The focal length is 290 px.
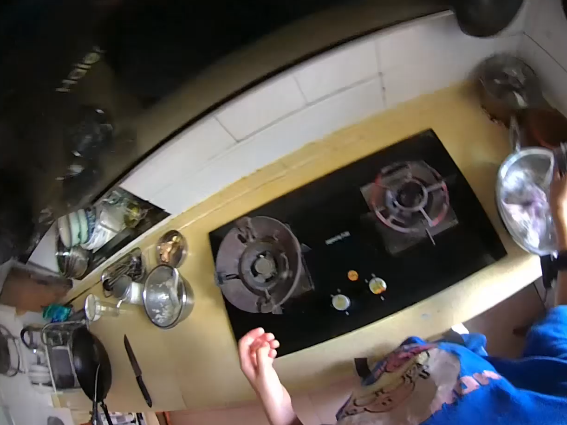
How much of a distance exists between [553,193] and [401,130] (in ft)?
1.51

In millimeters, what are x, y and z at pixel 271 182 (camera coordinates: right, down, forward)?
(-38, -90, 854)

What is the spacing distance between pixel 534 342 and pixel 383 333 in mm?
404

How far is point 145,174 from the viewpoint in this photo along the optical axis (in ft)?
2.31

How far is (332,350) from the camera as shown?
0.65 meters

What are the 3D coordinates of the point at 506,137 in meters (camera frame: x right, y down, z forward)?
(0.650, -0.231, 0.635)

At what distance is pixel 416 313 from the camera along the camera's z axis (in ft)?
1.96

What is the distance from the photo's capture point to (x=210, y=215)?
903 millimetres

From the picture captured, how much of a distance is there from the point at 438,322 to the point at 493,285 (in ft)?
0.54

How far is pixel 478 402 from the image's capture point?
0.586 feet

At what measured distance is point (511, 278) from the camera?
1.661 feet

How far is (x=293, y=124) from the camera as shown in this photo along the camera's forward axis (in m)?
0.71

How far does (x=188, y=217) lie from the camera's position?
3.017 feet

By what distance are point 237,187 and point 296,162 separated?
19.7 centimetres

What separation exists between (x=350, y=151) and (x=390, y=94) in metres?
0.20

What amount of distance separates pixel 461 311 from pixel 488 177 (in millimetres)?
376

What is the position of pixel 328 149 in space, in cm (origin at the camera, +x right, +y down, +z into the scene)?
(12.2, -17.7, 78.2)

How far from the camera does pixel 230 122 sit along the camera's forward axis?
2.130 ft
